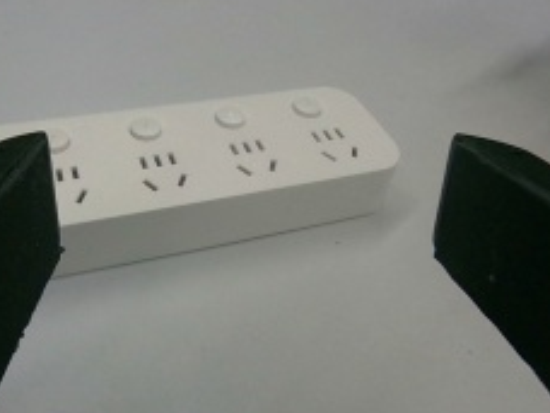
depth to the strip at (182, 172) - 21.9 cm
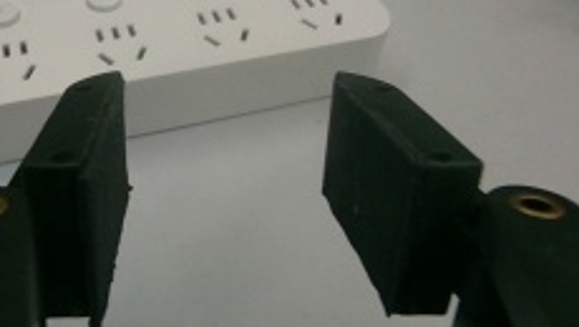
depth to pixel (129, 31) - 20.6 cm
